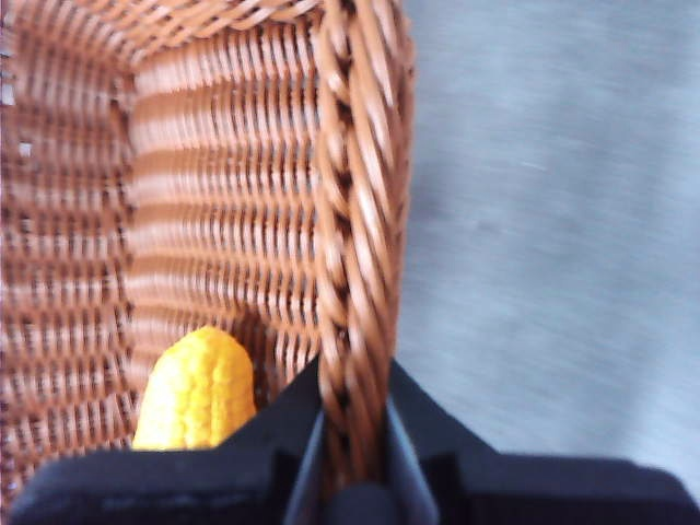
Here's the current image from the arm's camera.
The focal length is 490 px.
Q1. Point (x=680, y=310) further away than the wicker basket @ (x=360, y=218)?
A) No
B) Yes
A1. B

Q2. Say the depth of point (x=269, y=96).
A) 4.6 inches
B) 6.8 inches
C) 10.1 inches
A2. B

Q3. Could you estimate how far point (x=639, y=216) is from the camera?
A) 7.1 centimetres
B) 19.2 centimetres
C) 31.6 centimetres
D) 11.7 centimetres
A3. B

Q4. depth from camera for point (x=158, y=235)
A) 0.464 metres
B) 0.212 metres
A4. B

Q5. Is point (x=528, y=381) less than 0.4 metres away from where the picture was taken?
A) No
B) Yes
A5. B

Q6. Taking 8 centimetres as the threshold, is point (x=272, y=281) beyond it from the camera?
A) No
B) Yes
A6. B

